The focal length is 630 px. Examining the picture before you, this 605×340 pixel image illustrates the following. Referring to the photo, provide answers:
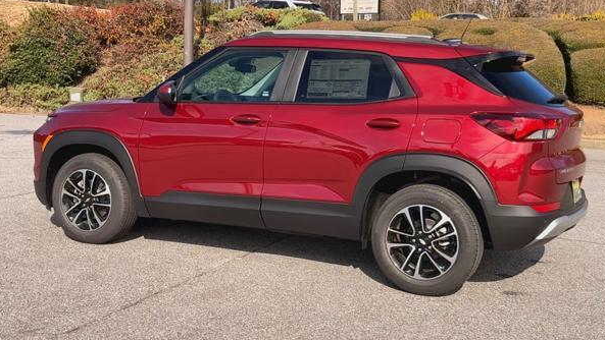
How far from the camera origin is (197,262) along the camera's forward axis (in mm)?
4942

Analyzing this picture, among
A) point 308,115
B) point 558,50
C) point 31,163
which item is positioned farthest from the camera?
point 558,50

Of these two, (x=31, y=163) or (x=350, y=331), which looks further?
(x=31, y=163)

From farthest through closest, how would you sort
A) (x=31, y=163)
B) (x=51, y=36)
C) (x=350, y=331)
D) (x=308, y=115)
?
1. (x=51, y=36)
2. (x=31, y=163)
3. (x=308, y=115)
4. (x=350, y=331)

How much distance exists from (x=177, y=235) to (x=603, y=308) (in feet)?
11.5

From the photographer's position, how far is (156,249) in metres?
5.23

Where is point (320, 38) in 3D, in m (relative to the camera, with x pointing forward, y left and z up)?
(4.75, -0.14, 1.00)

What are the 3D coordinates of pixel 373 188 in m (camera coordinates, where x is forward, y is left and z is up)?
(4.43, -0.50, -0.13)

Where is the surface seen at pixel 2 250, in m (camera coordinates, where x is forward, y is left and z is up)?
(5.09, 2.42, -0.65)

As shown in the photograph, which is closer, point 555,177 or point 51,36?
point 555,177

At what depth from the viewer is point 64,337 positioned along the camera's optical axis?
3.57 meters

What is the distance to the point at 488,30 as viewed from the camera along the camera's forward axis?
16.9 m

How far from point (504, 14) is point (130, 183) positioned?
2121 cm

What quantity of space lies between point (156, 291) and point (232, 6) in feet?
97.8

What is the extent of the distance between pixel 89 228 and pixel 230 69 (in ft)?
5.86

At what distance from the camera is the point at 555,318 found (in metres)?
3.98

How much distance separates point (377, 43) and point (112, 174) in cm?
238

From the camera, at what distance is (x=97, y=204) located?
5265mm

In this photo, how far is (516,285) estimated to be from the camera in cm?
459

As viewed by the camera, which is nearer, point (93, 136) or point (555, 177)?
point (555, 177)

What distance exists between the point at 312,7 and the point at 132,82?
18084 millimetres

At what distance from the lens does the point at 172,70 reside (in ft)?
59.6

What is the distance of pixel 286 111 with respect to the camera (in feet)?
15.0
